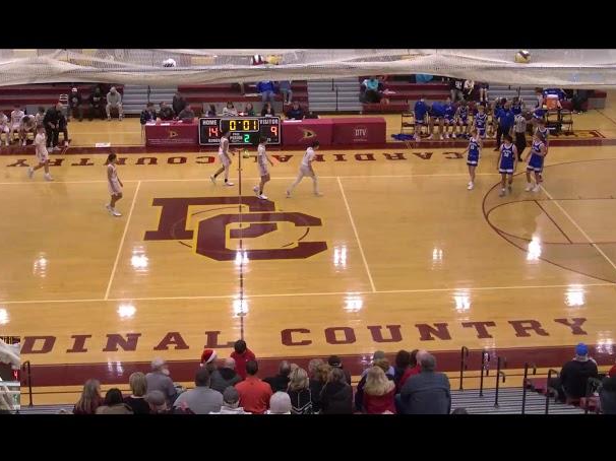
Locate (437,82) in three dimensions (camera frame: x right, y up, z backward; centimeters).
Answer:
(429, 490, -3218)

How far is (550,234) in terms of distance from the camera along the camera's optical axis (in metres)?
19.0

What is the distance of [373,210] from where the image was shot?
802 inches

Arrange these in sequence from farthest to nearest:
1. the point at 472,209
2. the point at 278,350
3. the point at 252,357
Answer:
the point at 472,209 → the point at 278,350 → the point at 252,357

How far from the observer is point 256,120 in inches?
949

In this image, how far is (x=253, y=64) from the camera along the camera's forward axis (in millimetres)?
8554

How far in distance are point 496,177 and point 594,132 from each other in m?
6.18

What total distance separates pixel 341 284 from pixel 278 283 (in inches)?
42.5

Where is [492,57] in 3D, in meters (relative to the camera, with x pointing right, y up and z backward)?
(1.65, 1.55, -8.67)

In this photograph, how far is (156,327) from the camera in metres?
15.0

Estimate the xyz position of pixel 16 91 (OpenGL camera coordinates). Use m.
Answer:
(-9.49, 4.52, -31.60)

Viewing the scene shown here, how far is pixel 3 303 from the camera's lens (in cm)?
1587

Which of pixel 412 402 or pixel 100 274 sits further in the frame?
pixel 100 274

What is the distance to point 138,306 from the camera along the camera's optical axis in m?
15.8

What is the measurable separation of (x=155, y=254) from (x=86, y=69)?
9.76 m

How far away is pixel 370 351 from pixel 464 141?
526 inches

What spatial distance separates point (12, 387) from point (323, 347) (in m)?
4.84

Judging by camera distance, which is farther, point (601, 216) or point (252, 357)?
point (601, 216)

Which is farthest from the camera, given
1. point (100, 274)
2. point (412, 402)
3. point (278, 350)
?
point (100, 274)

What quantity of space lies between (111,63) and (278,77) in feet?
4.80

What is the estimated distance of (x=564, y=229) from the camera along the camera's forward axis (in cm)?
1920

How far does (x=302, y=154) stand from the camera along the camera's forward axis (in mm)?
25252

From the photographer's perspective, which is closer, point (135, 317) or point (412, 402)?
point (412, 402)
